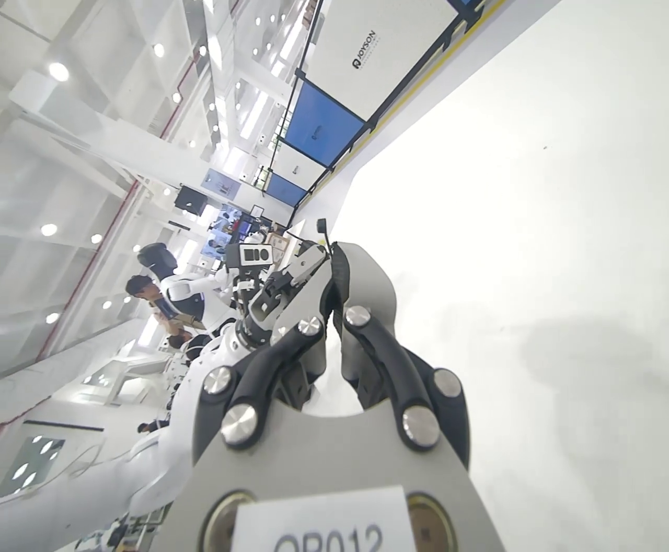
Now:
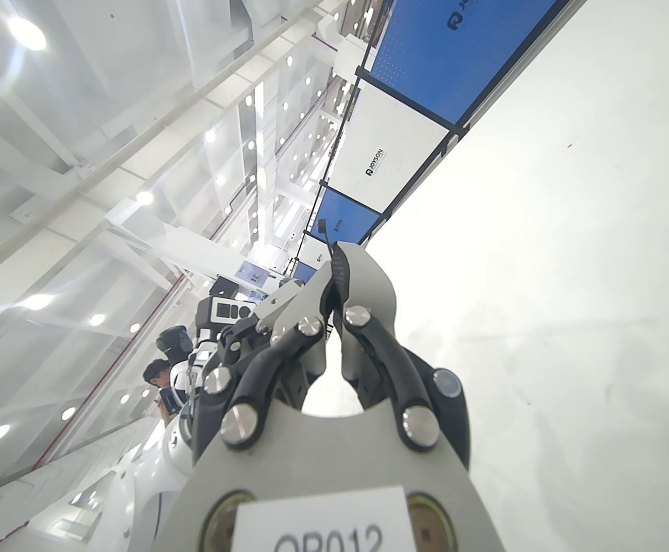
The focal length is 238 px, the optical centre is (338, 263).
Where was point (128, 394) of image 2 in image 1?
[109, 300]
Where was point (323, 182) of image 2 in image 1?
[299, 72]
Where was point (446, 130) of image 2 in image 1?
[455, 12]
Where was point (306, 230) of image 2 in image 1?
[280, 135]
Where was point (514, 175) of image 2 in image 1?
[498, 160]
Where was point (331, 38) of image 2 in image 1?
out of view
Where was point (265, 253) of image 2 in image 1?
[231, 158]
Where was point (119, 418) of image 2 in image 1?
[107, 320]
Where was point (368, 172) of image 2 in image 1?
[355, 64]
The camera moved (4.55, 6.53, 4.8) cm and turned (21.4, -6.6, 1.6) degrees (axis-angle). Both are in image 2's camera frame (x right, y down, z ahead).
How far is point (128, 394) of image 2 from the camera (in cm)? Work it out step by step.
In image 1: (109, 300)
Lens distortion: too large to triangulate
Estimated depth ≈ 500.8 cm
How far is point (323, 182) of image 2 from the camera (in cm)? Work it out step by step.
In image 1: (299, 72)
Lens distortion: small
With the camera's turn undone = (299, 72) rotated by (-21.4, 6.6, -1.6) degrees = (328, 190)
Shift in y = 190 − 182 = 8 px, too small to triangulate
Estimated depth ≈ 319.7 cm
